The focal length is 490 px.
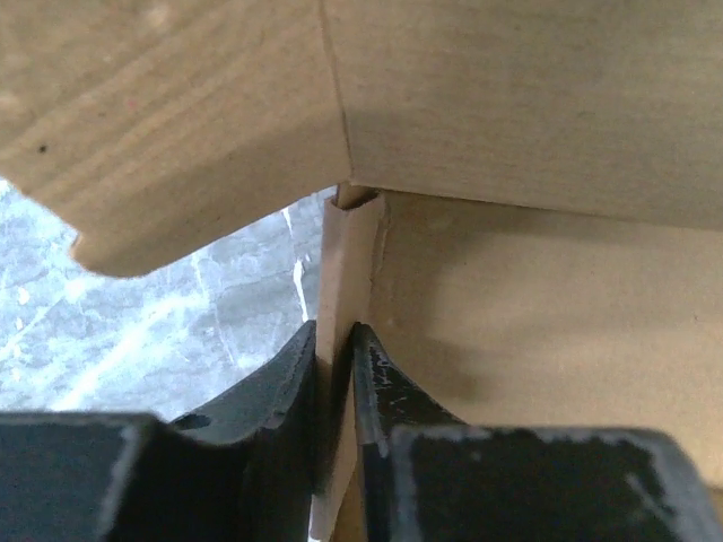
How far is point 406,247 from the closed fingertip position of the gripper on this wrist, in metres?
0.043

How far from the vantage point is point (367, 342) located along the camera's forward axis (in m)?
0.120

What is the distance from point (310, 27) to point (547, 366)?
0.158 meters

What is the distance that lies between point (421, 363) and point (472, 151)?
0.318 feet

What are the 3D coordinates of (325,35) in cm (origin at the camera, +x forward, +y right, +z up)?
(8.0, -0.6, 3.9)

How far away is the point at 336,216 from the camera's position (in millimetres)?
121

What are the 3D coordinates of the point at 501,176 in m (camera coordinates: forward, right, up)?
(0.120, 0.034, 0.023)

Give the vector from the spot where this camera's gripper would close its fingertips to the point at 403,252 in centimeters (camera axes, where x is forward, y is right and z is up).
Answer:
(2.5, 2.2, 2.5)

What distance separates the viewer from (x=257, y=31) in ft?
0.234

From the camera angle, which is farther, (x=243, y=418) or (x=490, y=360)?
(x=490, y=360)

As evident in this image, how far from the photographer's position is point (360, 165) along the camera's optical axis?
11.6 centimetres

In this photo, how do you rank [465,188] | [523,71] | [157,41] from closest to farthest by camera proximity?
[157,41] → [523,71] → [465,188]

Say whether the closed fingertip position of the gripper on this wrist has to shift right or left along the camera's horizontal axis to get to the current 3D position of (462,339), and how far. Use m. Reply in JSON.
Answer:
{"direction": "right", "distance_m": 0.045}

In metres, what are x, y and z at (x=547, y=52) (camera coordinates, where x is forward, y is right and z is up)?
(0.084, 0.032, 0.038)

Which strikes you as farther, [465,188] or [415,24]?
[465,188]

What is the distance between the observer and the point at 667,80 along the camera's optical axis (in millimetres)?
88

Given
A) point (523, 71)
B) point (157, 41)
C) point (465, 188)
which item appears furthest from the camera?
point (465, 188)

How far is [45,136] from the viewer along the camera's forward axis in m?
0.062

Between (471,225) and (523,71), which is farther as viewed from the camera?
(471,225)

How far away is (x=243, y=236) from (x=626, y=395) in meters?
0.159

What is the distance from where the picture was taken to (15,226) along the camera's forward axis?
174 mm

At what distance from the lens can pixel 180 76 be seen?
0.068 metres

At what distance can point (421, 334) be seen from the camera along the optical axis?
183 mm

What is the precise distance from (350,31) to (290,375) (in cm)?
6.5

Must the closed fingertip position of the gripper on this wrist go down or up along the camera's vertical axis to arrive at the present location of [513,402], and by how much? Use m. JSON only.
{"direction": "down", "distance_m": 0.033}

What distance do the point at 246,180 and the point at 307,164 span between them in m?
0.015

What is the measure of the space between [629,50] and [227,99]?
0.222 feet
